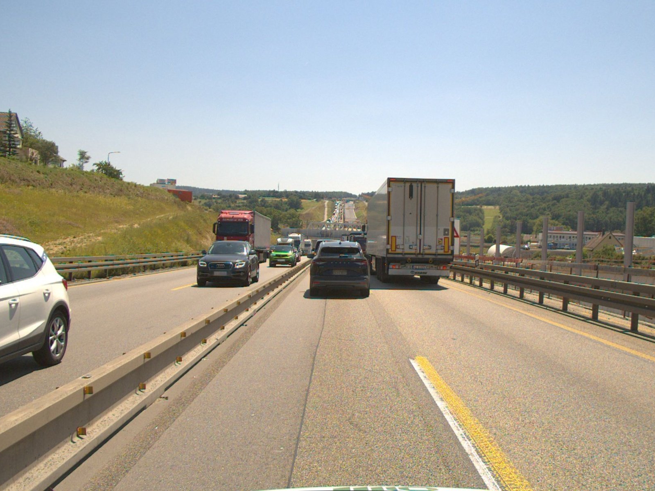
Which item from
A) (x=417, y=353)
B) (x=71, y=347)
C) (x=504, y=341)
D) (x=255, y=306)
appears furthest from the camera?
(x=255, y=306)

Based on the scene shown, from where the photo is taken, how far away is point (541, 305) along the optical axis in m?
17.7

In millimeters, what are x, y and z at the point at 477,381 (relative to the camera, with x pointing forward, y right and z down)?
(7634, 1749, 1501)

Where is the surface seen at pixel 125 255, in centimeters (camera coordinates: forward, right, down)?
(3138, -947, 47)

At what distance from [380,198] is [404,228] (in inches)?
190

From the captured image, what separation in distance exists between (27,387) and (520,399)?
16.7 feet

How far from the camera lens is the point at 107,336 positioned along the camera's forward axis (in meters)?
10.8

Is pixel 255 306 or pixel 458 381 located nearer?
pixel 458 381

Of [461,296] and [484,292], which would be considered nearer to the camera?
[461,296]

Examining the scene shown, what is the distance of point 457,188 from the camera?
24808mm

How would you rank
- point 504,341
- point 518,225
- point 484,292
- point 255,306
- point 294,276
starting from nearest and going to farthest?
point 504,341, point 255,306, point 484,292, point 294,276, point 518,225

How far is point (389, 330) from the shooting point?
11952mm

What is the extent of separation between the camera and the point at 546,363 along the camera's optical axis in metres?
8.70

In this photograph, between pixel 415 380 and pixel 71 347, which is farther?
pixel 71 347

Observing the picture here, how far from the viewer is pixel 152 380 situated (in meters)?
6.64

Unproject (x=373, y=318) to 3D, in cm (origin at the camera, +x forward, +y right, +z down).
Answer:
(1374, 95, 146)

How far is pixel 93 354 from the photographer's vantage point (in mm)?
9102

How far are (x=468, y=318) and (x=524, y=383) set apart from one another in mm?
6756

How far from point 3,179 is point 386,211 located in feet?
190

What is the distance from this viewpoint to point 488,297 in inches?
792

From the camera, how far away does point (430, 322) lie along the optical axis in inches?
521

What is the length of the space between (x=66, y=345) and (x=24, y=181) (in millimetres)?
75180

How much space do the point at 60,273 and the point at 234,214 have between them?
41270 millimetres
